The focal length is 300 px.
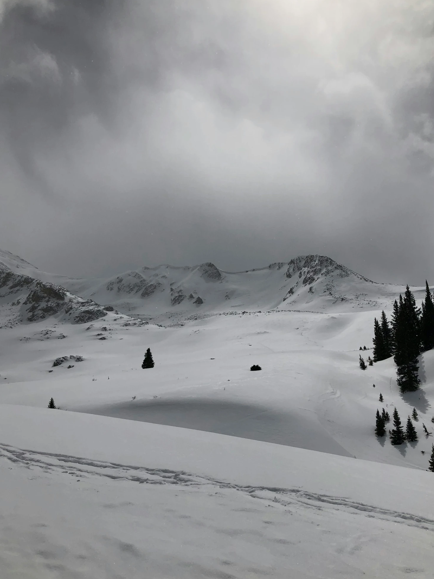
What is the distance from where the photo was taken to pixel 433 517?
7684 mm

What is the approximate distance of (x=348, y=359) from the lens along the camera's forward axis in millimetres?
50215

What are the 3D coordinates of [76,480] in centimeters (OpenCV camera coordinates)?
(-355, 486, 774)

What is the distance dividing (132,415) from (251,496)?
55.5 ft

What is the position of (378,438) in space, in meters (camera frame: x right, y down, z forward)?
(13.60, 12.60, 25.05)

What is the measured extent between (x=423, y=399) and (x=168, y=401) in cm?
2839

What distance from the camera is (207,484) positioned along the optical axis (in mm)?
7971

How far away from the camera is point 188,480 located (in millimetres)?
8124

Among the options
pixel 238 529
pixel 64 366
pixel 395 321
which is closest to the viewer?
pixel 238 529

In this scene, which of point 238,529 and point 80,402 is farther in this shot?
point 80,402

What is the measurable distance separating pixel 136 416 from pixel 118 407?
2.41m

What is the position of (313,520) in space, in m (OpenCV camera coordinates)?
(2.14, 5.15, 6.66)

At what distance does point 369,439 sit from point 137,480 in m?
23.5

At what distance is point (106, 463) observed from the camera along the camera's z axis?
8838mm

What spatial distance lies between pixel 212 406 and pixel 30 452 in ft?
48.3

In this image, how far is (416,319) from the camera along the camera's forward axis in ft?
149

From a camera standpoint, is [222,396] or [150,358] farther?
[150,358]

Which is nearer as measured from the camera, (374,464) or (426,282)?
(374,464)

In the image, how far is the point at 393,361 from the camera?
138ft

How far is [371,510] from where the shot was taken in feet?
24.9

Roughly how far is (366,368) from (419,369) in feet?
21.9

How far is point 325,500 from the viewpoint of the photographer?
7.77 metres

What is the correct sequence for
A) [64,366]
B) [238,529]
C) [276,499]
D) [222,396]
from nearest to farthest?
1. [238,529]
2. [276,499]
3. [222,396]
4. [64,366]
